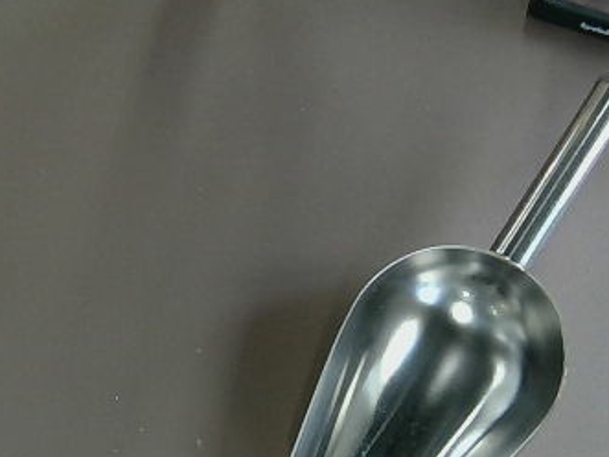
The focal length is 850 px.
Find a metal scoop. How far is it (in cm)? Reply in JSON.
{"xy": [444, 371], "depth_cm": 38.5}
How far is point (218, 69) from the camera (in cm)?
41.8
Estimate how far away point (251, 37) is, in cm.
42.1
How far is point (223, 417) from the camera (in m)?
0.396
